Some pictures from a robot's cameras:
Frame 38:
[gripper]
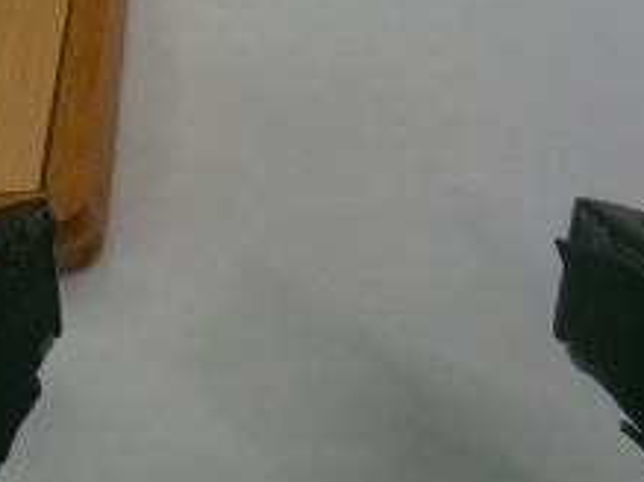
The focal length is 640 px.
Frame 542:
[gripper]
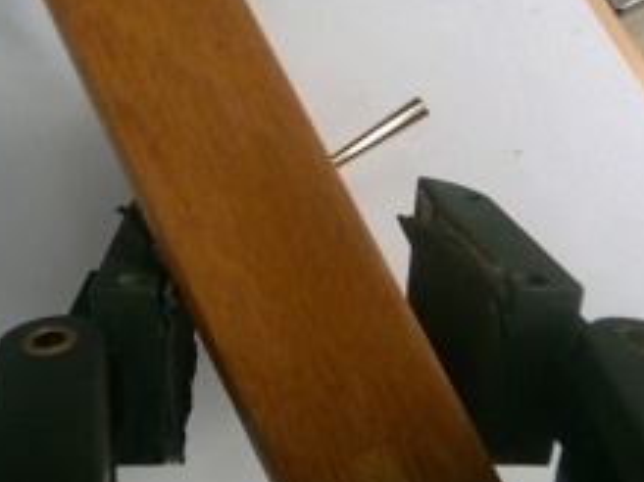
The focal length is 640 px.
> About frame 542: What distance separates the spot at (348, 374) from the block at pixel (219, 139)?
About 32mm
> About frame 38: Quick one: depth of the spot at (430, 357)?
About 132mm
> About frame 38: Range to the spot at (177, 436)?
About 119mm
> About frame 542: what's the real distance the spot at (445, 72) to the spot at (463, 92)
About 13mm
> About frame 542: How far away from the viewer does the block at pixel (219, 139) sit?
About 77mm
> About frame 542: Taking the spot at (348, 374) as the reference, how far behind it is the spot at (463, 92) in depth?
About 234mm
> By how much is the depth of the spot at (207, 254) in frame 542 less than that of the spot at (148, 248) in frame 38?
63mm
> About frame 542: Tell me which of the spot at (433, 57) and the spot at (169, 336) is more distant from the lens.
The spot at (433, 57)
